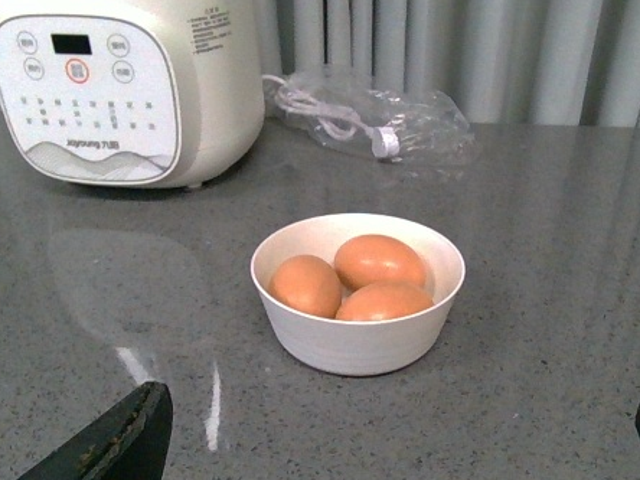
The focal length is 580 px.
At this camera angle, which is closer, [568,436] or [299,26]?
[568,436]

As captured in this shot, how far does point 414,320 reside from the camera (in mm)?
276

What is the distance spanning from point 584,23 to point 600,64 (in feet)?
0.211

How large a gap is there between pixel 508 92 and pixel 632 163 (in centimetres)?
18.8

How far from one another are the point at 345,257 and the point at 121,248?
0.183m

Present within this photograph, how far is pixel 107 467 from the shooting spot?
7.7cm

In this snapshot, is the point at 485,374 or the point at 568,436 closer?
the point at 568,436

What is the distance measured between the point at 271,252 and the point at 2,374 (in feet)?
0.525

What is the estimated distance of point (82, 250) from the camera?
433mm

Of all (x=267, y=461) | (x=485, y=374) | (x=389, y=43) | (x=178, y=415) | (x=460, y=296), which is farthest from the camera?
(x=389, y=43)

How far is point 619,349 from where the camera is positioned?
1.053ft

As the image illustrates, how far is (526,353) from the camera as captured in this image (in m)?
0.319

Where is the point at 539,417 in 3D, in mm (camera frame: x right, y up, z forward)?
(110, -88, 276)

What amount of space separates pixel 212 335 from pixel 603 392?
21.9 cm

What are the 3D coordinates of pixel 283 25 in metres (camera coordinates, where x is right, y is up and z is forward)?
(-0.043, 0.255, 0.699)

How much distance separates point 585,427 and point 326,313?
0.465ft

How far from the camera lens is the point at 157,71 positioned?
44.2 cm

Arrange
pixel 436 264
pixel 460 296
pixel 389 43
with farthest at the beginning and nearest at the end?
pixel 389 43 > pixel 460 296 > pixel 436 264

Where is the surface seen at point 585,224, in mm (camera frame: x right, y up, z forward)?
(218, 13, 461)

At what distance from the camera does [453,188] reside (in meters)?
0.527

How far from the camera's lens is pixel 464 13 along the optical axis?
0.681m

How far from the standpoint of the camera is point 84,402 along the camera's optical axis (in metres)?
0.293

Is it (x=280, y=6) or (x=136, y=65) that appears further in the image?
(x=280, y=6)
